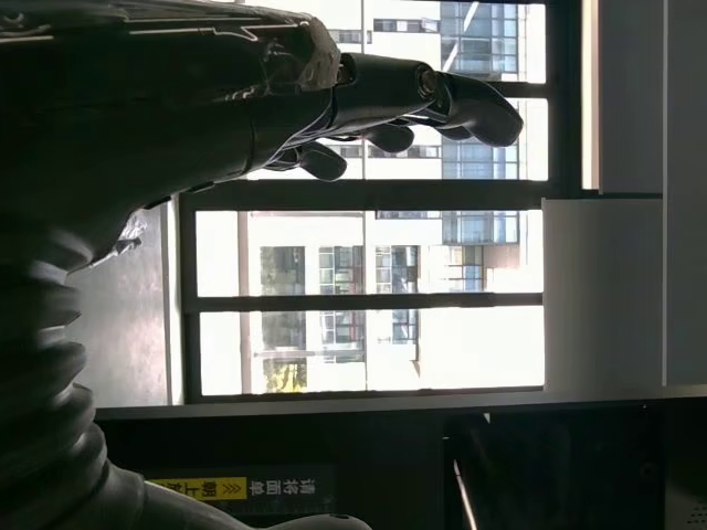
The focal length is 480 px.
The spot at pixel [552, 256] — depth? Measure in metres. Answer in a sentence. The distance from the camera to the spot at pixel [552, 256] is 2.28 metres.
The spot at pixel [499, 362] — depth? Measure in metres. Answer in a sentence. The distance from the camera to the spot at pixel [499, 362] is 2.48 metres.
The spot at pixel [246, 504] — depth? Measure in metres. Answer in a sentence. The distance from the camera to the spot at pixel [246, 504] is 0.44 metres.
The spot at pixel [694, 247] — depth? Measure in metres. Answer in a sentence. The distance from the camera to the spot at pixel [694, 247] is 2.10 metres.
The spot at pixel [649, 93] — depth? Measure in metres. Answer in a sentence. The distance from the camera to the spot at pixel [649, 93] is 2.29 metres.
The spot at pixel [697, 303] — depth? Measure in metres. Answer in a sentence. The distance from the camera to the spot at pixel [697, 303] is 2.09 metres.
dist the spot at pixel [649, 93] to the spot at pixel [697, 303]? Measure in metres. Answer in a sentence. The Euclidean distance from the spot at pixel [649, 93] to the spot at pixel [697, 303] measures 1.08 metres.
